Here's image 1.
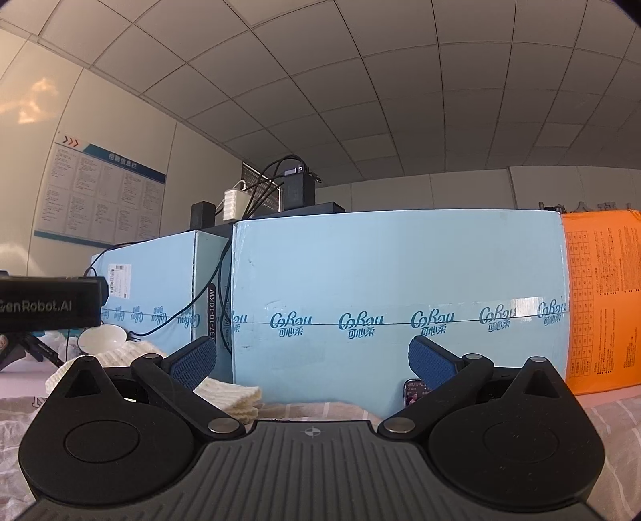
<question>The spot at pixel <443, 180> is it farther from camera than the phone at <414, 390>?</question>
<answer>Yes</answer>
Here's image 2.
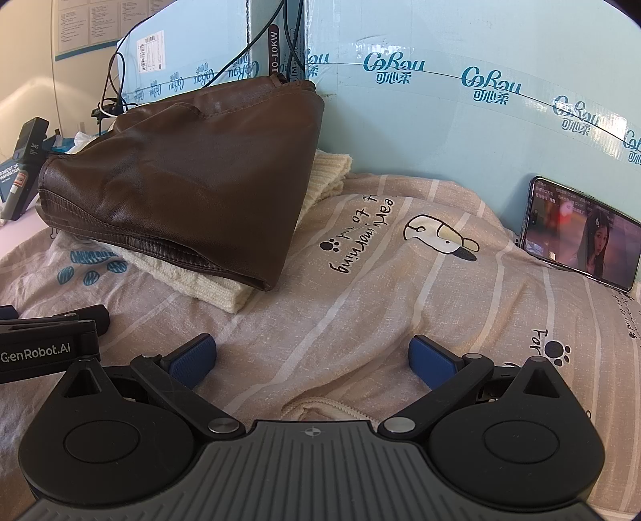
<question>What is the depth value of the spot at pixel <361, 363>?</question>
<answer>Measured from the camera, the spot at pixel <361, 363> is 0.4 feet away.</answer>
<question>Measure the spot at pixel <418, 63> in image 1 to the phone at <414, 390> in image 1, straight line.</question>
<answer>Straight-line distance, the spot at pixel <418, 63> in image 1 to the phone at <414, 390> in image 1: 7.8 feet.</answer>
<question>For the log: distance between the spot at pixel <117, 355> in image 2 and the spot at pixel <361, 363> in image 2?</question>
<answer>Measured in 3D, the distance from the spot at pixel <117, 355> in image 2 to the spot at pixel <361, 363> in image 2 is 0.4 feet.</answer>
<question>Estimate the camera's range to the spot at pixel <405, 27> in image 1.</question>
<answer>The spot at pixel <405, 27> in image 1 lies at roughly 4.7 feet from the camera.</answer>
